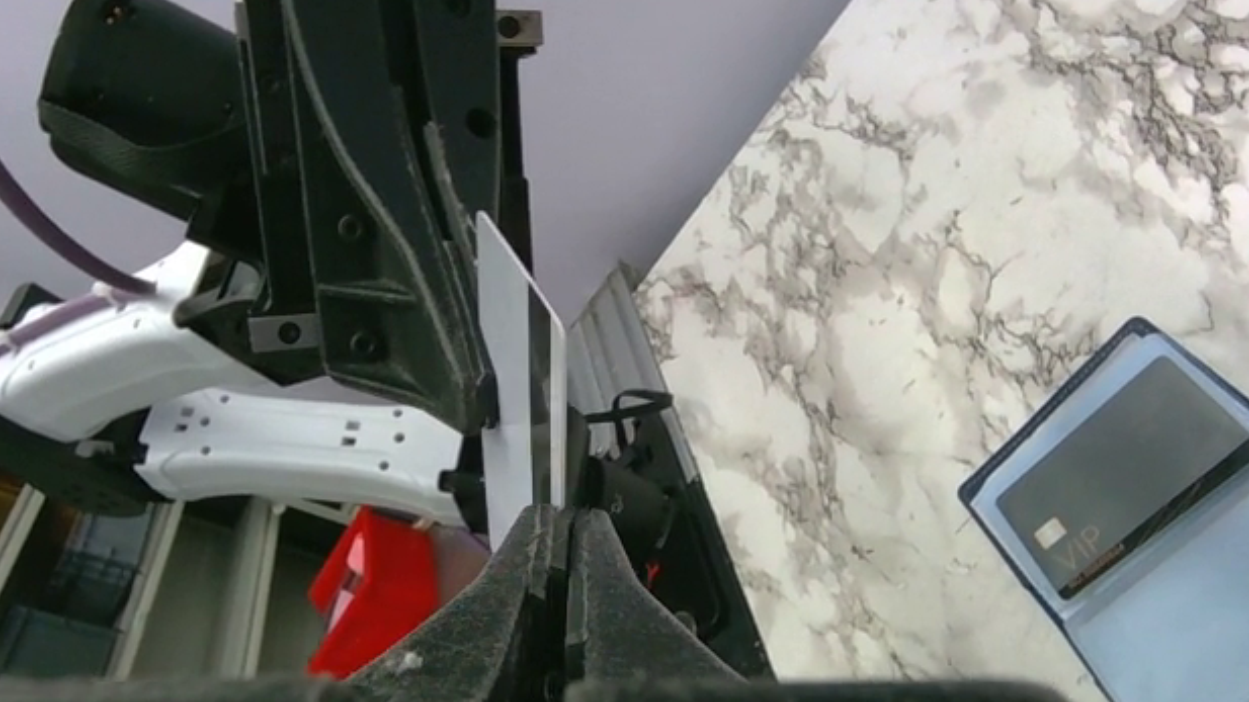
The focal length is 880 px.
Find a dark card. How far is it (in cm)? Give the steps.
Location: (1162, 446)
Edges: (1029, 549), (1214, 401)
Span in the image = √((1214 − 1029)² + (549 − 401)²) = 237 px
True span ≈ 8.3 cm
Depth = focal length × true span ÷ span in the image = 880 × 8.3 ÷ 237 = 30.8 cm
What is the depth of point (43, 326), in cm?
44.3
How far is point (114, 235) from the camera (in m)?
0.697
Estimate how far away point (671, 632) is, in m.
0.090
